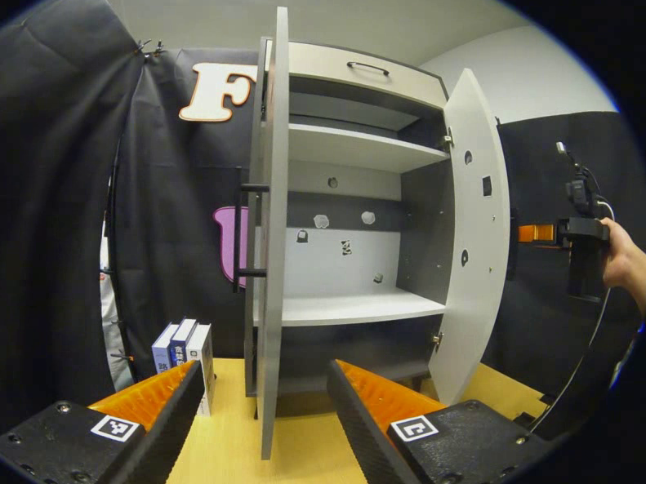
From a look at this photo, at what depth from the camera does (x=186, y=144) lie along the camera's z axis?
26.98 inches

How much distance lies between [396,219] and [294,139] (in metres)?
0.45

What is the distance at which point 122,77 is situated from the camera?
0.48 metres

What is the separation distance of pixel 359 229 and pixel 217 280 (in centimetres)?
47.8

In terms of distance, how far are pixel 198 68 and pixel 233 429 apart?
1.28m

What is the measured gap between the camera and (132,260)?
0.62 meters

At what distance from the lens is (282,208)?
22.9cm

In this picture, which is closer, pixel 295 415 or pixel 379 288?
pixel 295 415

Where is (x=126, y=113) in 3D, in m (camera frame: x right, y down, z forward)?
(-0.587, -0.487, 0.554)

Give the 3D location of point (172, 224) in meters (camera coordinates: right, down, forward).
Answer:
(-0.452, -0.067, 0.696)

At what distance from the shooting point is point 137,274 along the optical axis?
630 mm

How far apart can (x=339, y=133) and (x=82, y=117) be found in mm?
650

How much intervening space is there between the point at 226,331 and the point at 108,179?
68.5cm

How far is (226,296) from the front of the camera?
0.78 metres

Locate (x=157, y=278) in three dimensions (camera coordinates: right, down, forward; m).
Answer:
(-0.507, 0.129, 0.681)

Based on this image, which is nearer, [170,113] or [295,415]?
[295,415]

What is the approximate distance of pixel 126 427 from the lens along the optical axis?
0.05 m

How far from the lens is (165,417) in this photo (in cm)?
6.8

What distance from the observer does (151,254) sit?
26.27 inches

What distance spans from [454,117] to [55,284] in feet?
3.68

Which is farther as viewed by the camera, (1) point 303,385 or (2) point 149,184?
(2) point 149,184
